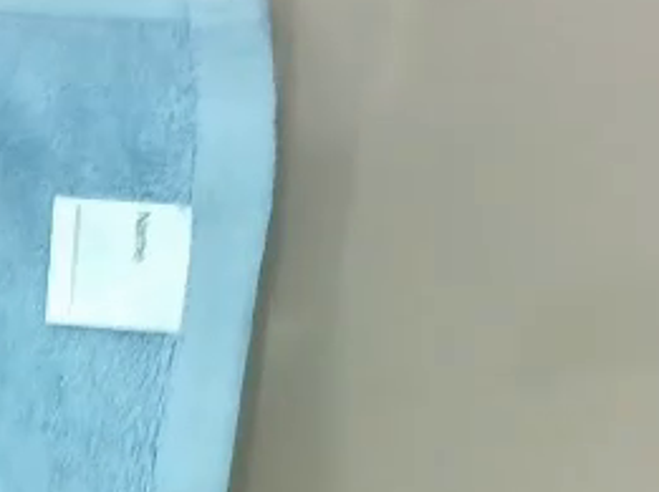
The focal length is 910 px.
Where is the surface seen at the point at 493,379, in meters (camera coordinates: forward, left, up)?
(0.232, -0.043, -0.033)

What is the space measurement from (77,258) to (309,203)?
0.196ft

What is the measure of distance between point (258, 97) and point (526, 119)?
0.220ft

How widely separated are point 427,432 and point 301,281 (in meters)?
0.051

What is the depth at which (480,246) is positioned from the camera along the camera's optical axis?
22.9 centimetres

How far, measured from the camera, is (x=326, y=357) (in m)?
0.229

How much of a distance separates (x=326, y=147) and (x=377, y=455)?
7.9 centimetres

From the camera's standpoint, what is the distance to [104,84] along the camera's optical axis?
221mm

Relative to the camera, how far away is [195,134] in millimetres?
223

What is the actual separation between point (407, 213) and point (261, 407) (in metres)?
0.061

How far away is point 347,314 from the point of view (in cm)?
22.9

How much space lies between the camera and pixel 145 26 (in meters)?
0.220

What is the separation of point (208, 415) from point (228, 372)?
0.012 metres

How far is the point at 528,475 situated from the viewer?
234mm

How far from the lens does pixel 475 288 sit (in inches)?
9.05

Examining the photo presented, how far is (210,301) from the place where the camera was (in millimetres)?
226

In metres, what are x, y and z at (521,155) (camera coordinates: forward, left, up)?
(0.229, -0.049, 0.023)

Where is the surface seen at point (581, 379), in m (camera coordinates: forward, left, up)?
(0.233, -0.067, -0.033)
